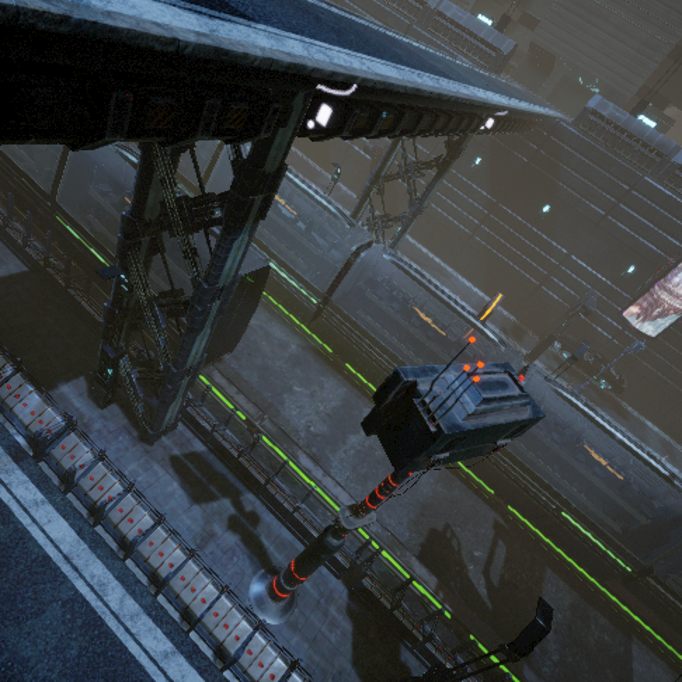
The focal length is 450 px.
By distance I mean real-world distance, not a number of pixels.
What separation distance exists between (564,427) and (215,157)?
64.7 feet

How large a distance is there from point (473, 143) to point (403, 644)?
2958cm

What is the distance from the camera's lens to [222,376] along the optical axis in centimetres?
1769

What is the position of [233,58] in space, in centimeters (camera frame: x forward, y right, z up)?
(412, -101, 266)

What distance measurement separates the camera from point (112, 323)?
41.3 feet

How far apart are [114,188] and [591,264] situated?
28.9m

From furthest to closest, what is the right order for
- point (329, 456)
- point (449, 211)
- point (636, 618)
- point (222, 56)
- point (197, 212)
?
point (449, 211) → point (636, 618) → point (329, 456) → point (197, 212) → point (222, 56)

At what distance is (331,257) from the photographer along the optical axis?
824 inches

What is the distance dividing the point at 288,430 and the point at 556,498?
36.6 feet

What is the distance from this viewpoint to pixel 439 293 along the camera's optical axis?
18763mm

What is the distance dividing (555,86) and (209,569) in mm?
41994

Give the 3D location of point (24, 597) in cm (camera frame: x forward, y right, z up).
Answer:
(1025, -719, -579)

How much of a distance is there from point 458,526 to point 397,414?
14.3 metres

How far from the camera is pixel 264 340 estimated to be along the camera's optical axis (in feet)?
69.9

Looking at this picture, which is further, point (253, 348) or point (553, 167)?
point (553, 167)

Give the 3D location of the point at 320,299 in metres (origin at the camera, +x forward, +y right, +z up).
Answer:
(20.56, -0.95, 1.93)

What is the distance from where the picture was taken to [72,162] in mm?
15707

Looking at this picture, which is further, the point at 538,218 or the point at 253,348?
the point at 538,218

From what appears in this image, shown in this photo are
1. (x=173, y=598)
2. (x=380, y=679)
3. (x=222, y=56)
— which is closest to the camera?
(x=222, y=56)

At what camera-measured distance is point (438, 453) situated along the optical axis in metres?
6.83

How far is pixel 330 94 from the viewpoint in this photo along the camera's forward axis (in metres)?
8.19

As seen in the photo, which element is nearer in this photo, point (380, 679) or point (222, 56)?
point (222, 56)

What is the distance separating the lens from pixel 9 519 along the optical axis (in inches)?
436
